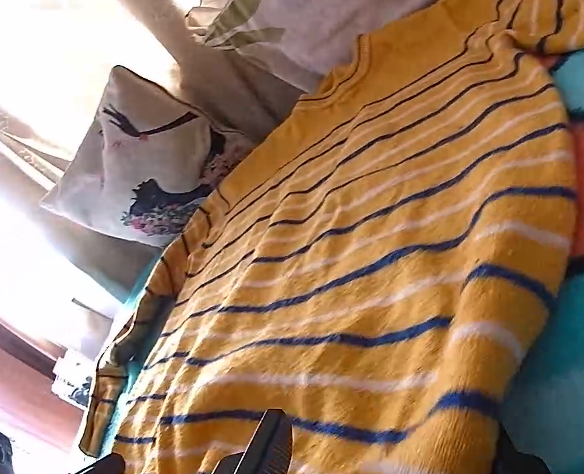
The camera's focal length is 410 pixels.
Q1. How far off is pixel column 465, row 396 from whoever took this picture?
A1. 0.089 m.

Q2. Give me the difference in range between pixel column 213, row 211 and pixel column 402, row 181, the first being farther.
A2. 0.299 m.

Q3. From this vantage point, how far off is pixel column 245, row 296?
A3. 0.278 m.

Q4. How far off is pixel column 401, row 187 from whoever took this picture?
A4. 0.226 m.

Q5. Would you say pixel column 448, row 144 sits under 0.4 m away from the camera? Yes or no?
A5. Yes.

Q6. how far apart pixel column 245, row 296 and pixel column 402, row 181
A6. 0.128 m.

